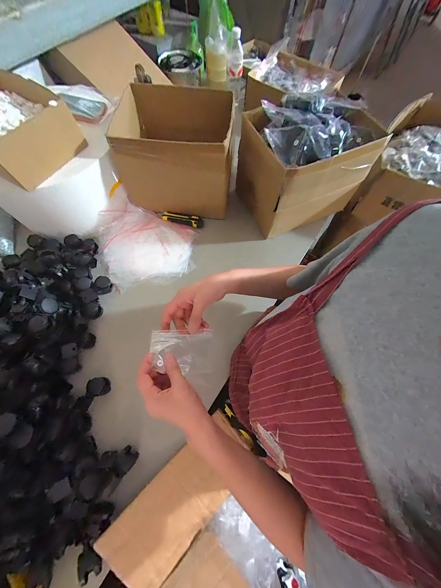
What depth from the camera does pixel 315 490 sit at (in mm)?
210

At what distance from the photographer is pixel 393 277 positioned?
20.5 centimetres

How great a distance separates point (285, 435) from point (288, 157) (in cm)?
57.1

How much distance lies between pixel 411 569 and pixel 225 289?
0.364m

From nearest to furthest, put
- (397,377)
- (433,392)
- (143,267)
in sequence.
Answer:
(433,392), (397,377), (143,267)

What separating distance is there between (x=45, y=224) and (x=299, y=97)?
773mm

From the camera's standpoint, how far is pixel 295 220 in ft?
2.163

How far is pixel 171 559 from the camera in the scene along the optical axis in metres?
0.425

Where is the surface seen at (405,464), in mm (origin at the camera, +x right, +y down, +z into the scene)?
(144, 132, 162)

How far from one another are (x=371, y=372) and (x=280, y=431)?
137 mm

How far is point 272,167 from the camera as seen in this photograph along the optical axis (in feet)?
1.726

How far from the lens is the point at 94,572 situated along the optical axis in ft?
1.273

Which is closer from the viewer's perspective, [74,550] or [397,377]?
[397,377]

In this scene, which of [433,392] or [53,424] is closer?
[433,392]

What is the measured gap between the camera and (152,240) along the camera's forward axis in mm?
668

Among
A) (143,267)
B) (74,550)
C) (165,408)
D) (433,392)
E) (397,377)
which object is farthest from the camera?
(143,267)

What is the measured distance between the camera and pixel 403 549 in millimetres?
151

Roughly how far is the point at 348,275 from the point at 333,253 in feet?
0.278

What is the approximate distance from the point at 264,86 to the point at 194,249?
0.816 metres

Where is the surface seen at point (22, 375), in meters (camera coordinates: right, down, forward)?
(-0.414, 0.170, 0.436)

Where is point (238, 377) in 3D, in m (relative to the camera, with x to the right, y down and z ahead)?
(0.036, 0.168, 0.421)

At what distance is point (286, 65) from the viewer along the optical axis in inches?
35.93
